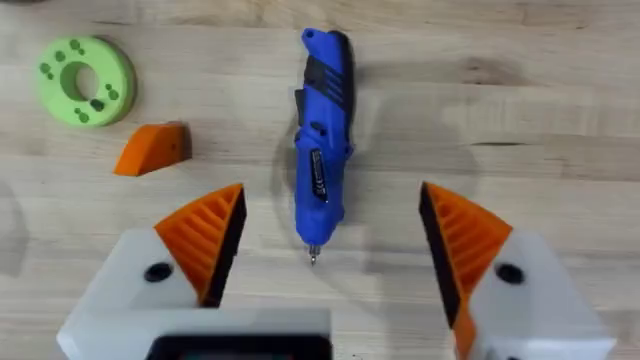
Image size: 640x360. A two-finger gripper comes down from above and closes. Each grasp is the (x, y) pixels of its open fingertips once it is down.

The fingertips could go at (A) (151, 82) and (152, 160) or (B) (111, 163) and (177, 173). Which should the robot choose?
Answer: B

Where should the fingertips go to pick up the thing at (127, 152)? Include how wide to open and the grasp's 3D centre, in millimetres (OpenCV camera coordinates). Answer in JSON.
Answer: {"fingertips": [[115, 116], [174, 186]], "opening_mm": 79, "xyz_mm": [-158, -20, 323]}

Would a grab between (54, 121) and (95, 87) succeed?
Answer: Yes

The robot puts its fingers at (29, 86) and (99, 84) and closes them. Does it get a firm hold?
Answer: Yes

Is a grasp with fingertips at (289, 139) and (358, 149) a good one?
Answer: Yes

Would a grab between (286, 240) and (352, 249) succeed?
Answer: No

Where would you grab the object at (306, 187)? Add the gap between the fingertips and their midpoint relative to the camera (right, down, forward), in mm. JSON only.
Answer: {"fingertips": [[285, 139], [363, 140]], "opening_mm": 77, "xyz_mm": [0, -34, 361]}

